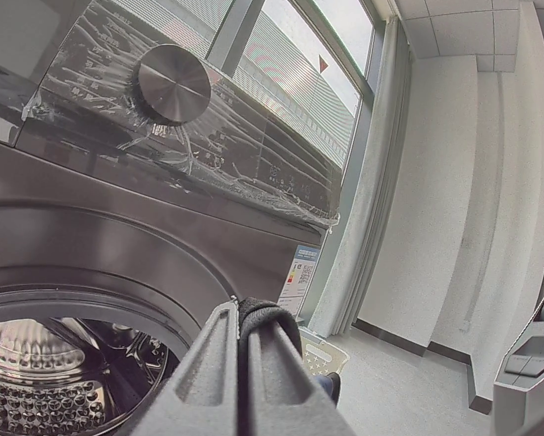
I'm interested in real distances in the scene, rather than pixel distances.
**how far between point (350, 161) and point (147, 117)**
Around 203 centimeters, point to point.

**Compute the depth of point (397, 362) in camera coordinates.**
It's roughly 172 centimeters from the lens.

**How much distance separates the camera from point (316, 31)?**
Maybe 139 centimeters.

**Quick one: depth of point (180, 165)?**
Roughly 18 centimeters from the viewpoint.

